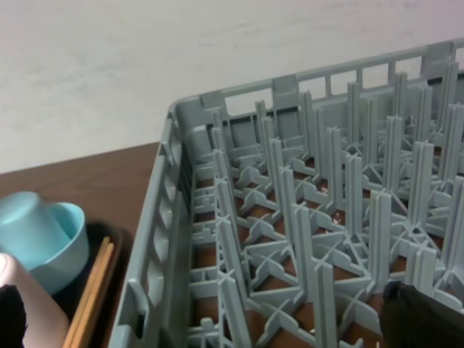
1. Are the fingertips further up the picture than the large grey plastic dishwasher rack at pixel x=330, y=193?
No.
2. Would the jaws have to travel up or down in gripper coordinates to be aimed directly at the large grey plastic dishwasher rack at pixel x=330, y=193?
Down.
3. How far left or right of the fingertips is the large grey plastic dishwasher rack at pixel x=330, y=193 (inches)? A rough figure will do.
5 in right.
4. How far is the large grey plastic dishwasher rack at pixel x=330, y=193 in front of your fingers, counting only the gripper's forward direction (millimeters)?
267 mm.
